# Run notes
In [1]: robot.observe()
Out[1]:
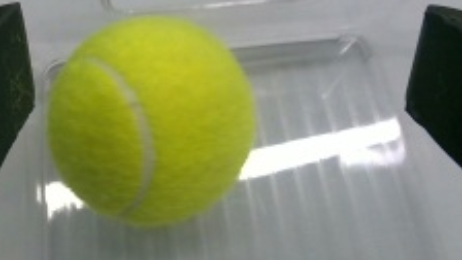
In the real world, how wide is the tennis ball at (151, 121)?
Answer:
0.062 meters
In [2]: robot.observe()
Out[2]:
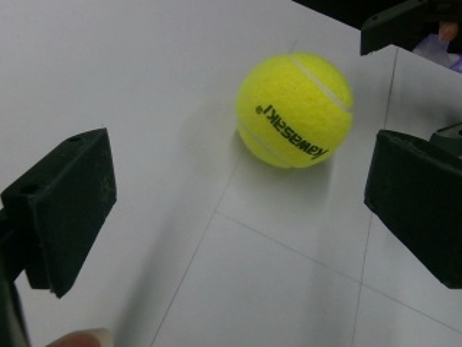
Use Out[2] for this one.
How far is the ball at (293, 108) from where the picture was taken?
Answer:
0.155 meters
